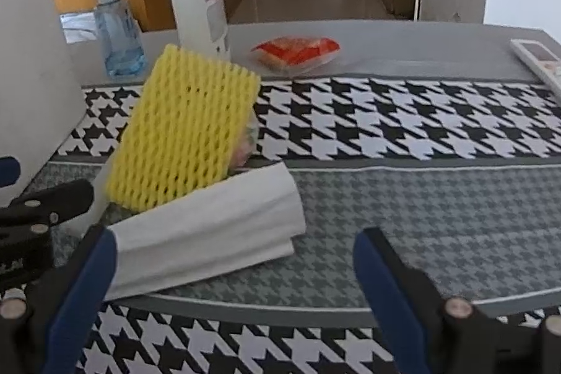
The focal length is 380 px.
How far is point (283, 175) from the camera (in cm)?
19.9
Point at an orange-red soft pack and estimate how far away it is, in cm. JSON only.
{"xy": [287, 54], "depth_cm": 36.1}
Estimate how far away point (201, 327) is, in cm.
16.8
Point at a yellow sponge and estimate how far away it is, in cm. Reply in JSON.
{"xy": [190, 116], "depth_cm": 23.7}
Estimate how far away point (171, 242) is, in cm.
18.7
